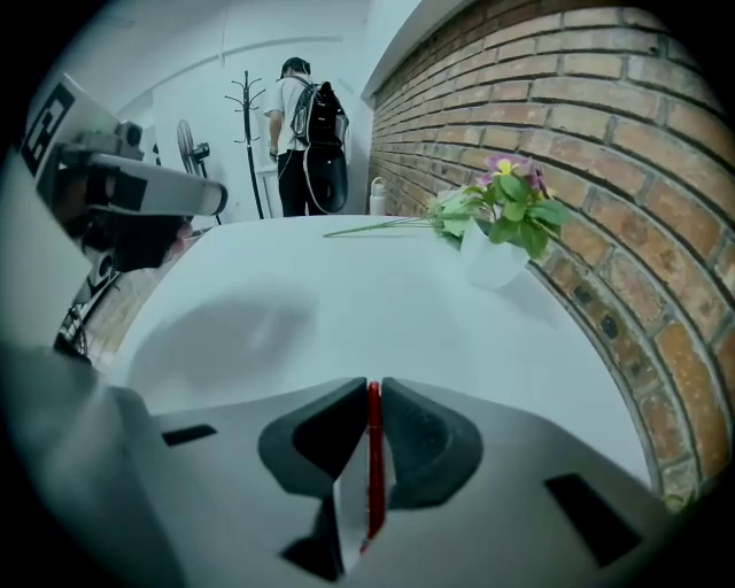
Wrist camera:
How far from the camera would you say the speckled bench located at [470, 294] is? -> speckled bench not visible
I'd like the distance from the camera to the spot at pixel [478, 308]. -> 17.3 cm
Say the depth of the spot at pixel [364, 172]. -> 167.1 cm
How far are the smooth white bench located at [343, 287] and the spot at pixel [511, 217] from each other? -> 16.7 cm
